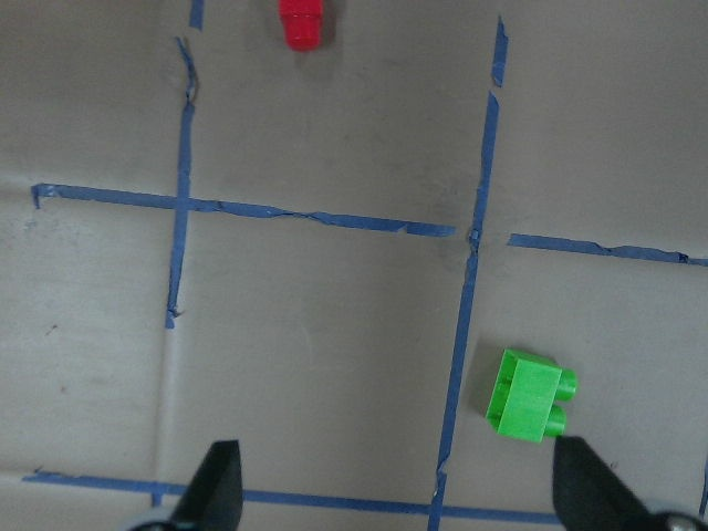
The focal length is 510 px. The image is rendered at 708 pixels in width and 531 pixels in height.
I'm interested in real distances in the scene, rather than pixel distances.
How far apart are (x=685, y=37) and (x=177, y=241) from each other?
1.445 ft

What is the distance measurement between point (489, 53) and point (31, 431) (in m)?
0.49

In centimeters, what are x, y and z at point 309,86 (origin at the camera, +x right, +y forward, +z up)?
(-3.7, 40.4, 14.0)

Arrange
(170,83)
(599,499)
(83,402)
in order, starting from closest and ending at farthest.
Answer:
(599,499) → (170,83) → (83,402)

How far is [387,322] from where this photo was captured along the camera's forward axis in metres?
0.43

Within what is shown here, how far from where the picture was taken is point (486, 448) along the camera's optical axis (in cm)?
44.4

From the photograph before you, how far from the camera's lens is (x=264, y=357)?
428 millimetres

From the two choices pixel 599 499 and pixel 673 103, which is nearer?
pixel 599 499

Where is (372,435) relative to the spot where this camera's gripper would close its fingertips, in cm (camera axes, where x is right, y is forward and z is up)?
(0.2, 27.9, -8.7)

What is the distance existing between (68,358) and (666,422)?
1.680 ft

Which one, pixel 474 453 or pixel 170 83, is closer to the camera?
pixel 170 83

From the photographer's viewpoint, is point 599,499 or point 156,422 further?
point 156,422

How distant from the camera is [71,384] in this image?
16.71 inches

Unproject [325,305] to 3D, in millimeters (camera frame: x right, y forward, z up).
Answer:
(-25, 425, -33)

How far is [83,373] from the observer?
0.42 m

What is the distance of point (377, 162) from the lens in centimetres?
41.3

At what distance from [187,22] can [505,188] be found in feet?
0.92

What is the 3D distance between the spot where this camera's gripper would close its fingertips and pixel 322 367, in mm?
275

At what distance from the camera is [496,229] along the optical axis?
423mm

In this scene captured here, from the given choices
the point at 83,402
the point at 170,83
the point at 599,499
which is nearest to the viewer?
the point at 599,499

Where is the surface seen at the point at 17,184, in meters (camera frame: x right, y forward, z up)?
(-0.268, 0.404, 0.064)

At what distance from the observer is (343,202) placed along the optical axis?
0.41m

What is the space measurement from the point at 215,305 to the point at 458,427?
230 millimetres

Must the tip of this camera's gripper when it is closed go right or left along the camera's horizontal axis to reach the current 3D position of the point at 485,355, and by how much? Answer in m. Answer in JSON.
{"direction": "right", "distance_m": 0.097}

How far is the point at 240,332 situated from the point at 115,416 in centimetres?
12.7

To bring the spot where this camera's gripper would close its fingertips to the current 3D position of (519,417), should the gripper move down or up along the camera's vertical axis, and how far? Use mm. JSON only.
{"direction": "down", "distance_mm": 63}

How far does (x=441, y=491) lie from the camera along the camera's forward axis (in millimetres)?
448
